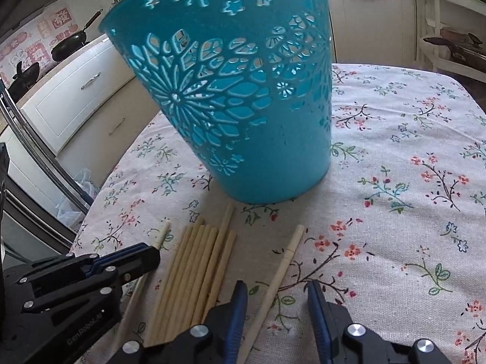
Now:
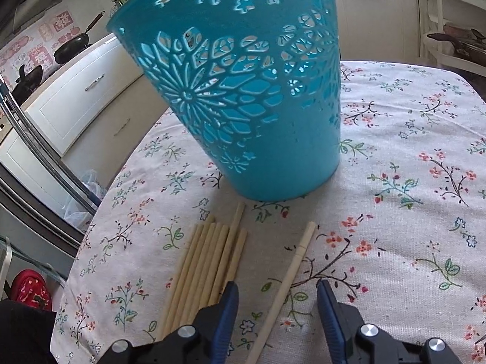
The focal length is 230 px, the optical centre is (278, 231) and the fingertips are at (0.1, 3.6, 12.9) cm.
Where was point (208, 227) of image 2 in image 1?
[197, 229]
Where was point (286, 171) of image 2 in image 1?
[275, 174]
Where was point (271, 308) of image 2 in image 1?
[258, 311]
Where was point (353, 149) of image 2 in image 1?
[344, 152]
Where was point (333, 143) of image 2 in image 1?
[323, 146]
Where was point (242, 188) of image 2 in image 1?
[232, 190]
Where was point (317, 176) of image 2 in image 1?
[307, 179]
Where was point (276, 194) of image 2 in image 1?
[266, 196]
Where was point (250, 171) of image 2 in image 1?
[240, 173]
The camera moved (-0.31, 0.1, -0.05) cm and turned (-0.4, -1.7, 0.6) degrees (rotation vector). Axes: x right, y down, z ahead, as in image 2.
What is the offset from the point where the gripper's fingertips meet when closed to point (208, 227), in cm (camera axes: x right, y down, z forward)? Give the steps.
Same point in image 1: (197, 229)
Lens distortion: small
With the camera's turn undone = (197, 229) rotated by (0.4, 1.7, -0.6) degrees = (205, 228)
Parallax in x = 205 - 208 = -3 px, too small to triangulate
Depth by eye ~ 17.0 cm
Right of the camera ~ -5.4 cm
Down from the camera ~ -0.3 cm
Offset = (right, down, depth) - fingertips = (-5.4, -0.3, 17.0) - (0.1, 3.6, 12.9) = (-5.5, -3.9, 4.1) cm
Is that point where the fingertips would close? no
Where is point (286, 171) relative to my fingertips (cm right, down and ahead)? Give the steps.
Same point in image 1: (275, 174)
Lens distortion: small
With the camera's turn undone = (275, 174) rotated by (0.4, 1.7, -0.6) degrees = (281, 172)
Parallax in x = 281 - 286 = -5 px, too small to triangulate
Depth by eye ~ 14.1 cm
Right of the camera = (x - centre x) * depth / focal length = (286 - 278) * 14.1 / 230 = 0.5 cm
Down from the camera = (y - centre y) * depth / focal length = (171 - 231) * 14.1 / 230 = -3.7 cm
Offset = (right, down, depth) - fingertips = (0.5, -3.7, 14.1) - (0.1, 3.6, 12.9) = (0.4, -7.3, 1.2) cm
Is that point where the fingertips would close? no
